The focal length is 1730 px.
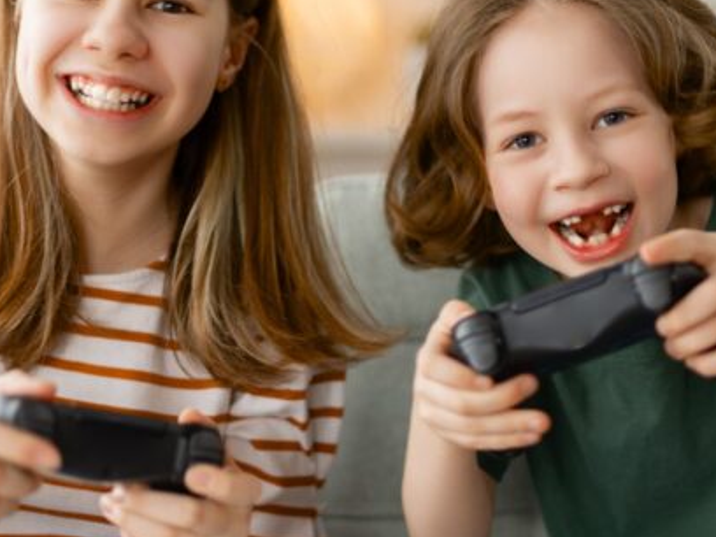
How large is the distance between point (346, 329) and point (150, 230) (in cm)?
18

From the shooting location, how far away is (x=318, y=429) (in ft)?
4.51

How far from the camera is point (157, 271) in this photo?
1367 millimetres

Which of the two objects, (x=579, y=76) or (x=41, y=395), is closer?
(x=41, y=395)

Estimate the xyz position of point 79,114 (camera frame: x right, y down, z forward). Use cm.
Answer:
(-21, -11, 127)

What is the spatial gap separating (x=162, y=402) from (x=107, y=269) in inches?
4.8

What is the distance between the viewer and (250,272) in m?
1.35

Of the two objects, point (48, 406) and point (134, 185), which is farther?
point (134, 185)

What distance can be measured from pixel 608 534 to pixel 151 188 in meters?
0.45

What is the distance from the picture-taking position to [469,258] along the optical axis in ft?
4.59

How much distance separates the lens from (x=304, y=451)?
4.42 feet

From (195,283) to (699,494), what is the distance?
16.4 inches

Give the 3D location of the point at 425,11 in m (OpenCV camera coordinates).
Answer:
(0.16, -0.62, 4.15)

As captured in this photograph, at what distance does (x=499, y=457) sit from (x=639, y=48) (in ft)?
1.08

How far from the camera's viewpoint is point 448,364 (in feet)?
3.68

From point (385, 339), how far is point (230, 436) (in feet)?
0.50

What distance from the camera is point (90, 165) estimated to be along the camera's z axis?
135 centimetres

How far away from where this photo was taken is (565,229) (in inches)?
50.0

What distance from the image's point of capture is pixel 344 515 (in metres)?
1.49

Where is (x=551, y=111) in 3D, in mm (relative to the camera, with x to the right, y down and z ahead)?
(141, -114, 1260)

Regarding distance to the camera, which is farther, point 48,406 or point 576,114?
point 576,114
